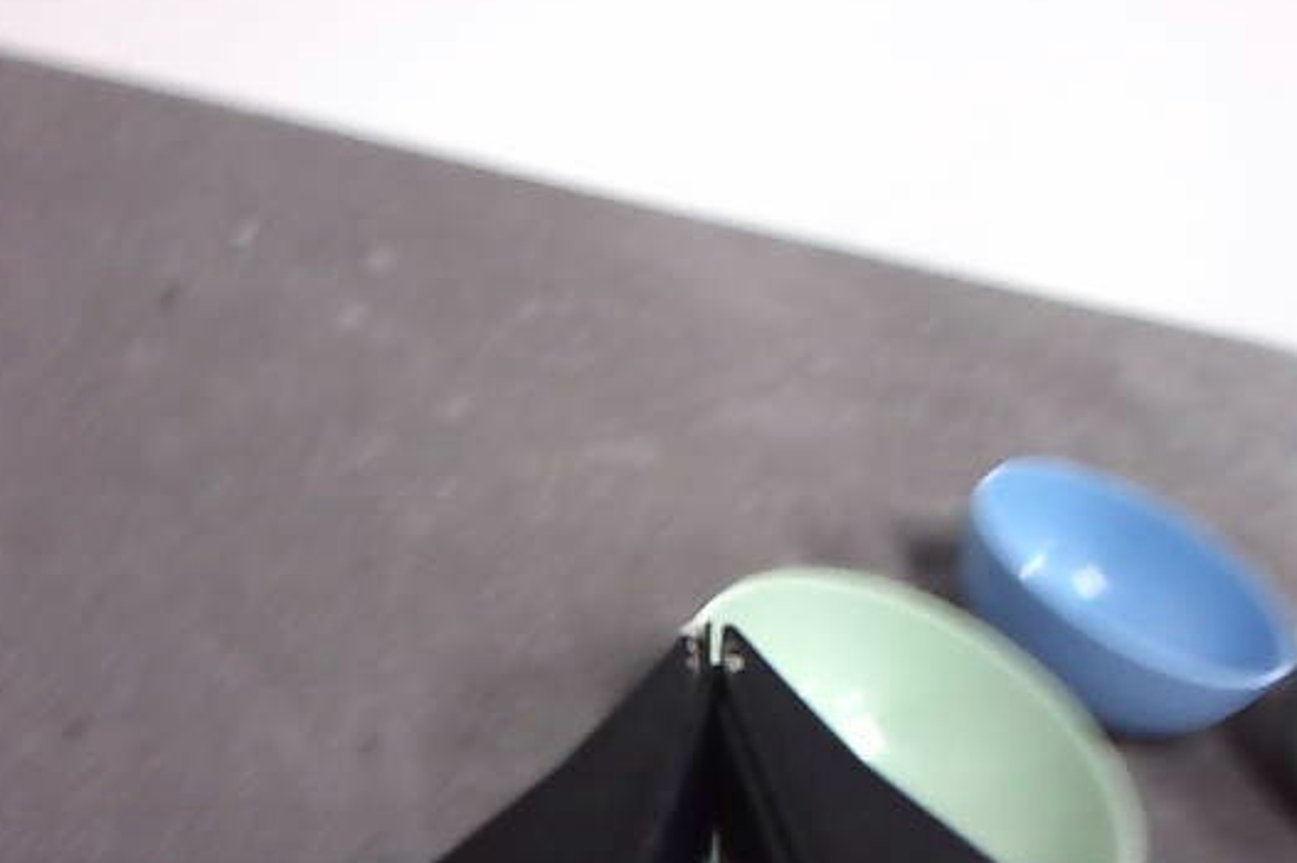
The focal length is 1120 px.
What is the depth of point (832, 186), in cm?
87.8
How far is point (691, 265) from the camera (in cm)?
75.0
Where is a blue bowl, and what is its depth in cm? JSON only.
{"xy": [1155, 622], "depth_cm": 51.1}
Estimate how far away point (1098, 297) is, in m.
1.010
